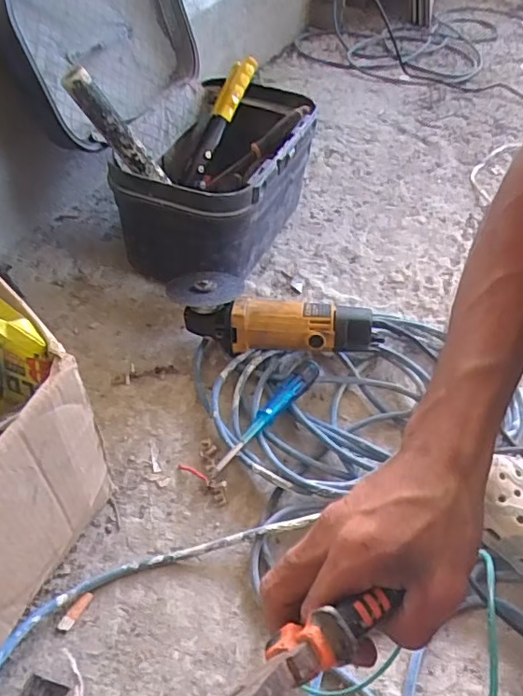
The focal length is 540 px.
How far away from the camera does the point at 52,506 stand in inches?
17.35

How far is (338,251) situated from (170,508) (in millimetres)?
501

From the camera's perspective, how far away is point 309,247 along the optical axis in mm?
874

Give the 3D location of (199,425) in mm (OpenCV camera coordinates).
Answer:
(-73, 91, 633)

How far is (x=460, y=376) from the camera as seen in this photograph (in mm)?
306

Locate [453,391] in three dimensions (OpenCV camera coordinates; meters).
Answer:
(0.109, 0.025, 0.306)

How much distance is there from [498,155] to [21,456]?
1052 mm

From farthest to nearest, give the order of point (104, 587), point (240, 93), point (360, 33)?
point (360, 33)
point (240, 93)
point (104, 587)

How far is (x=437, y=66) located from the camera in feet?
4.35

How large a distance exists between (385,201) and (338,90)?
1.367 ft

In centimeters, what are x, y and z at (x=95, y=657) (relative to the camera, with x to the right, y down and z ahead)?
(-14.2, 26.5, 46.2)

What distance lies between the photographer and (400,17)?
140.3cm

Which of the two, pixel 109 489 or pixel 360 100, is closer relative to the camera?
pixel 109 489

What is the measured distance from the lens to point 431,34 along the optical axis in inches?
55.96

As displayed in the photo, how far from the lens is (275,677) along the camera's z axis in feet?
0.76

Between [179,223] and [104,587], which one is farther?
[179,223]

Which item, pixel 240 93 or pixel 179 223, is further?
pixel 240 93

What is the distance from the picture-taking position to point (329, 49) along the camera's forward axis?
1.37m

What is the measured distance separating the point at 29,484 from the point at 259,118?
70.5cm

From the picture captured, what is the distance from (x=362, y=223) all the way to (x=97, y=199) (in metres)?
0.45

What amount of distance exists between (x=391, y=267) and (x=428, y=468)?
1.987ft

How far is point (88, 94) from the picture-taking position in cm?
58.3

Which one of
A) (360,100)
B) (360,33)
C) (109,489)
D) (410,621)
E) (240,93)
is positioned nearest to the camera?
(410,621)
